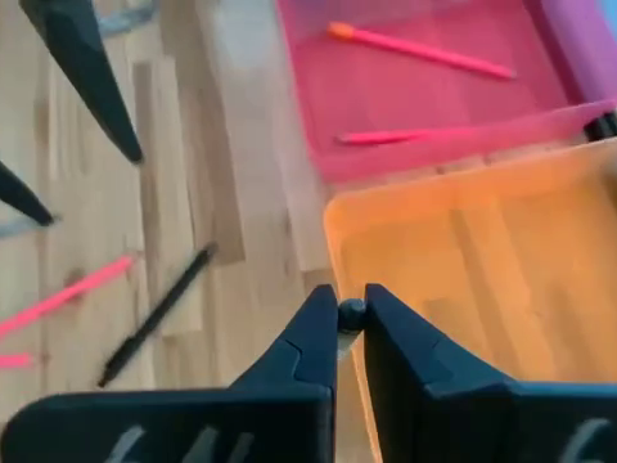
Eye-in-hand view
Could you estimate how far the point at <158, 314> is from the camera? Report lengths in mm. It's about 350 mm away.
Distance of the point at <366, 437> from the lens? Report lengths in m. Its depth is about 0.314 m.
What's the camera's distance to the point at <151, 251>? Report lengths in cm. The depth is 37.0 cm.
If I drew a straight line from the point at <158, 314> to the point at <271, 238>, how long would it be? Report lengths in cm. They're about 11.4 cm apart.
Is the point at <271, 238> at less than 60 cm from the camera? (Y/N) Y
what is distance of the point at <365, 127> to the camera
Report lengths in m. Close to 0.392 m.
